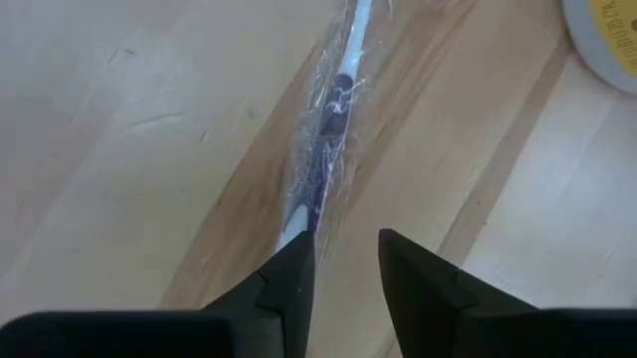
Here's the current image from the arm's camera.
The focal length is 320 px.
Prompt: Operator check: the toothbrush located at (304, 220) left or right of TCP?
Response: left

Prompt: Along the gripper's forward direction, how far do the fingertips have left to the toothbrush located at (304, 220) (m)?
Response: 0.013

